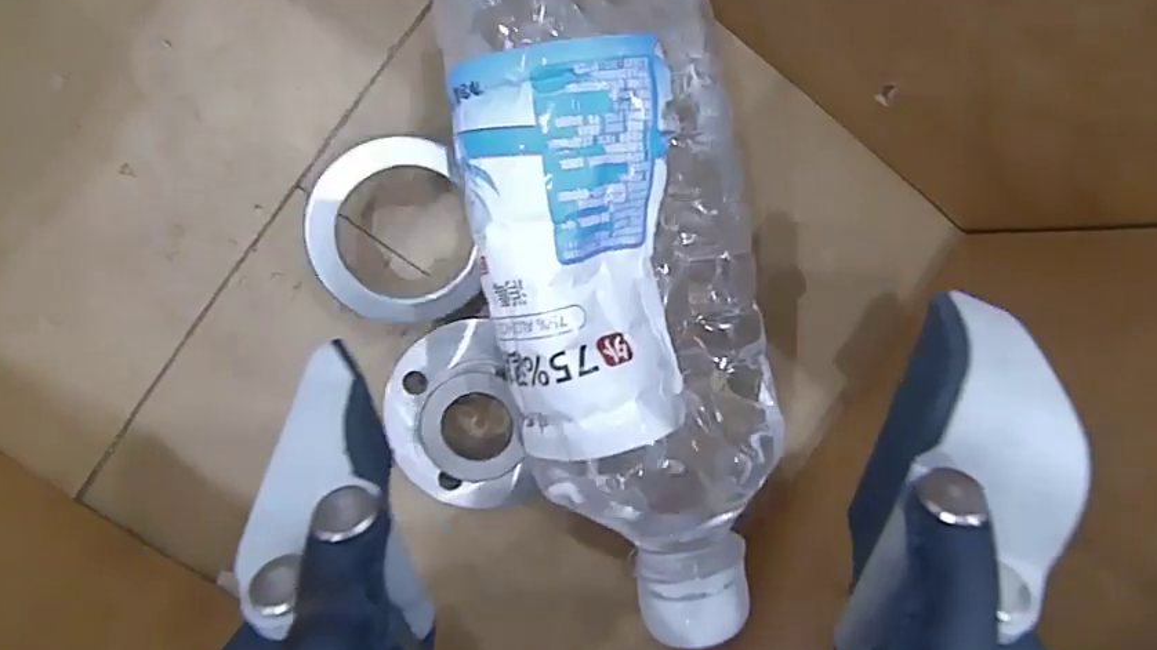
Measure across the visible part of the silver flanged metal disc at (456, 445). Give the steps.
Actual size ≈ 5.1 cm
Opposite edges: (428, 334), (473, 509)
Size in the image = √((473 - 428)² + (509 - 334)²) = 181 px
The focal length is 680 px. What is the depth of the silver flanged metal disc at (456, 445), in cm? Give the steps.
Depth = focal length × actual size / size in the image = 680 × 5.1 / 181 = 19.2 cm
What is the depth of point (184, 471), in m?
0.19
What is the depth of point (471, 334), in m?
0.19
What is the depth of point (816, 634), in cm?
16.7
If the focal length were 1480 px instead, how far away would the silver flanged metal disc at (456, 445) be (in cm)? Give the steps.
Depth = focal length × actual size / size in the image = 1480 × 5.1 / 181 = 41.7 cm
